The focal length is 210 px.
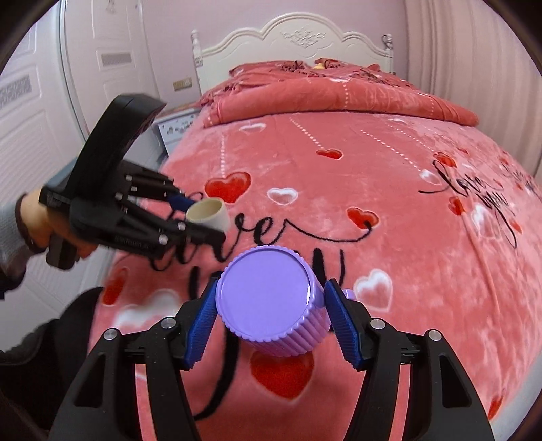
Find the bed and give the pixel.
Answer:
(406,237)

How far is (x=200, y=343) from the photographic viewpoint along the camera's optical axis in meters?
0.076

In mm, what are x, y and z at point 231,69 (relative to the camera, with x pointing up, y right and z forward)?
(1358, -327, 1357)

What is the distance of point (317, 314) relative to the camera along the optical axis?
10.3 centimetres

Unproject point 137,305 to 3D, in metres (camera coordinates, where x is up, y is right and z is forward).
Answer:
(-0.089, -0.158, 0.199)

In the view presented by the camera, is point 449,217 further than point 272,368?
Yes

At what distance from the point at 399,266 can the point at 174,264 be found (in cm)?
27.4

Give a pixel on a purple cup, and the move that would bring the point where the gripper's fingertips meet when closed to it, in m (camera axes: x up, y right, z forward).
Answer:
(271,299), offset (0.002, -0.001, -0.027)

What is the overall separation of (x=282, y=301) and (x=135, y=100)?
144mm

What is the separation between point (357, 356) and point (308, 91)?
2.580 ft

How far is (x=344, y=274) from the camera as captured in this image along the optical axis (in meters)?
0.214

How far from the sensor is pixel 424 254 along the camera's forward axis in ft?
0.709

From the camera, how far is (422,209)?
276 millimetres

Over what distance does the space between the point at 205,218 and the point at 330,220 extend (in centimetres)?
16.7

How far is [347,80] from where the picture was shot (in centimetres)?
63.6

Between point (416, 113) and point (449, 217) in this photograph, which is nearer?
point (449, 217)

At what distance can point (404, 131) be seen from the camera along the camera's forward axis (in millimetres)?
547

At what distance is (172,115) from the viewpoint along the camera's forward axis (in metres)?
1.282

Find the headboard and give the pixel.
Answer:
(294, 44)

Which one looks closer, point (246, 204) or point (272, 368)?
point (272, 368)
